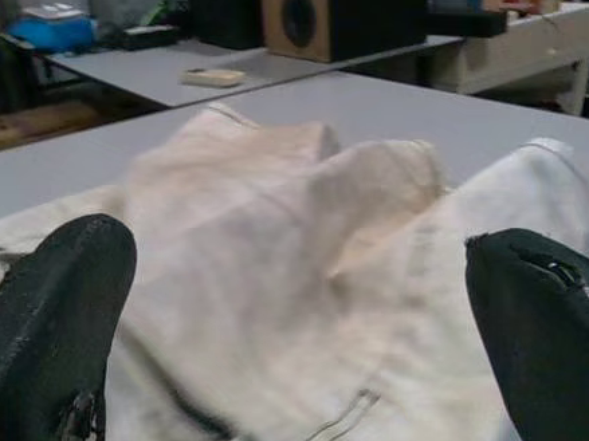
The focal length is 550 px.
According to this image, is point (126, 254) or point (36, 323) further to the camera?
point (126, 254)

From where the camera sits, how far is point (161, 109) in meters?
0.84

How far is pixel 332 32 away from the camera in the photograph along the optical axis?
0.98 meters

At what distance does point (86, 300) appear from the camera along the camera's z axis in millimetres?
77

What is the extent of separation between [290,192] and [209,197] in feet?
0.25

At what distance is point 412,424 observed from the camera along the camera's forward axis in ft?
0.79

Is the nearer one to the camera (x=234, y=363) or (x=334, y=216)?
(x=234, y=363)

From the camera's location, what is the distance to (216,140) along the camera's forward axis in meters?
0.55

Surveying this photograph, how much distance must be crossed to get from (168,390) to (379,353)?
132mm

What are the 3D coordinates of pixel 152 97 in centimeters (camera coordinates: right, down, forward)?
(-23.4, -20.2, 87.4)

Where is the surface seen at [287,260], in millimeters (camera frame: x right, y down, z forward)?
(-4, 23, 312)

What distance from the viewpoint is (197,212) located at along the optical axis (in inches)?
14.69

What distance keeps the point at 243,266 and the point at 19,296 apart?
0.732ft

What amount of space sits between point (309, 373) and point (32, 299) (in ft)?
0.69

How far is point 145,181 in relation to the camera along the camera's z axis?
41.0cm

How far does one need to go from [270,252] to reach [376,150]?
169mm

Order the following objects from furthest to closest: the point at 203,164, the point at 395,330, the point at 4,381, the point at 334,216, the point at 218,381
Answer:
the point at 203,164
the point at 334,216
the point at 395,330
the point at 218,381
the point at 4,381

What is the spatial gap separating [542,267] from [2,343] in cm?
7.2

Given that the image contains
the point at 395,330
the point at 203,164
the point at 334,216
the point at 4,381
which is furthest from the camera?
the point at 203,164

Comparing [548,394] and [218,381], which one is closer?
[548,394]

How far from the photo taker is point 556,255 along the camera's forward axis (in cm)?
8.1

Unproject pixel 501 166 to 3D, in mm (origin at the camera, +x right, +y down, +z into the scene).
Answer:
(135, -35, 366)

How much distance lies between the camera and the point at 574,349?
0.07 metres
